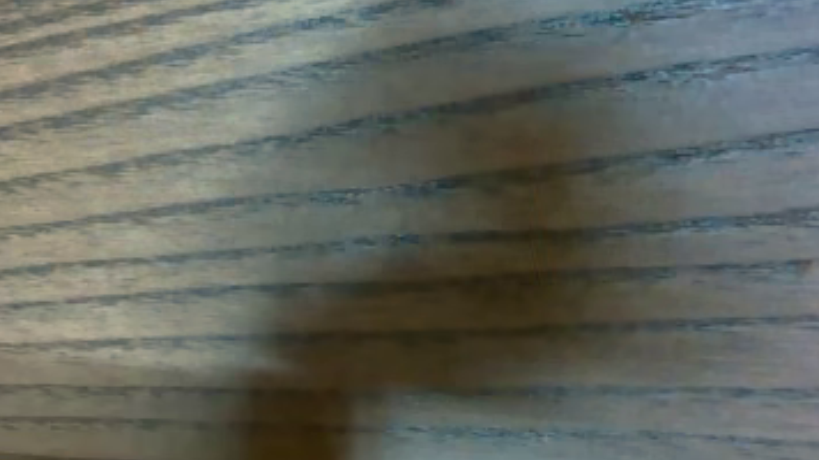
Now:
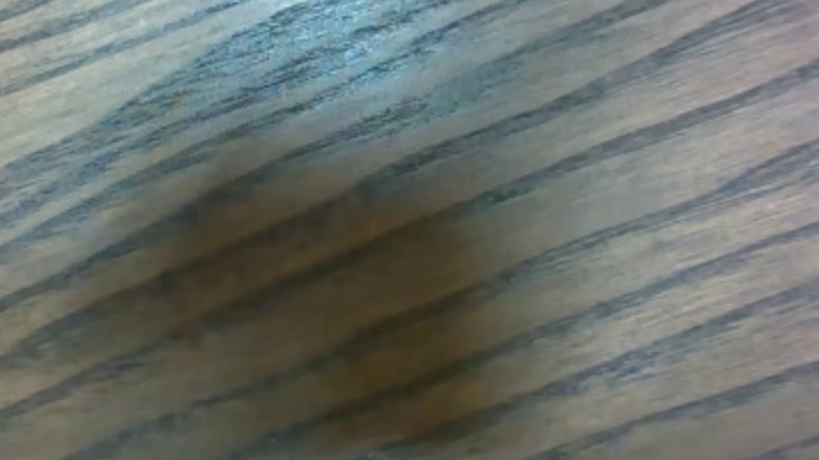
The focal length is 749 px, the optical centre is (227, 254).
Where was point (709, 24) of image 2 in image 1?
out of view
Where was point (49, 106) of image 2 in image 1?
out of view
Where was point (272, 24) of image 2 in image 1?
out of view
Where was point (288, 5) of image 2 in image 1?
out of view
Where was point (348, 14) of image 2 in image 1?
out of view
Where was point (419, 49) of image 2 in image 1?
out of view
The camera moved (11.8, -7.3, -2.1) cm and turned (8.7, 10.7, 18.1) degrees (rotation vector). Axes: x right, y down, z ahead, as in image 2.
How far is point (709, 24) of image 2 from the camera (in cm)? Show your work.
Match in image 1: out of view, so can't triangulate
Estimated depth ≈ 10.4 cm
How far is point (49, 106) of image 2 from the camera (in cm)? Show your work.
Match in image 1: out of view, so can't triangulate
Estimated depth ≈ 11.5 cm
